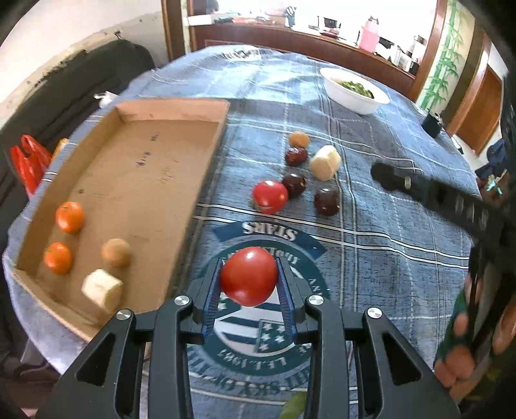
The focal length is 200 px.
The tomato near column 250, row 274 lies at a distance from the cardboard tray near column 135, row 175 of about 19 cm.
The true width of the tomato near column 250, row 274 is 3 cm.
Of the tomato near column 250, row 274 and the cardboard tray, the shallower in depth is the tomato.
